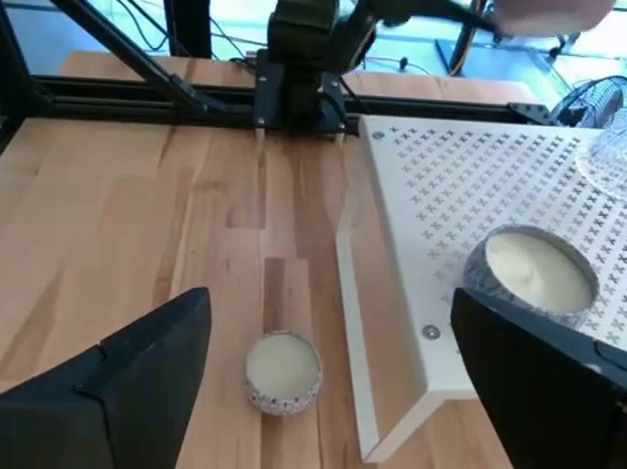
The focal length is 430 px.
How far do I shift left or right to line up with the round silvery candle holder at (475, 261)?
Looks like 8.1 cm to the right.
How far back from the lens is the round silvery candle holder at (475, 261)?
The depth is 22.6 cm.
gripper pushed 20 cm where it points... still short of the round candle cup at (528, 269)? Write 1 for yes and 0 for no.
0
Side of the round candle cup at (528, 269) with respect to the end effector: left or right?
It's right for the round candle cup at (528, 269).
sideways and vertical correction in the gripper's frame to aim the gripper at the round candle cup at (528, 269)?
Move the gripper 10.4 cm to the right and 3.9 cm down.
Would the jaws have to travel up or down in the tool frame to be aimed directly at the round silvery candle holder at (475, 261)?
Shift down.
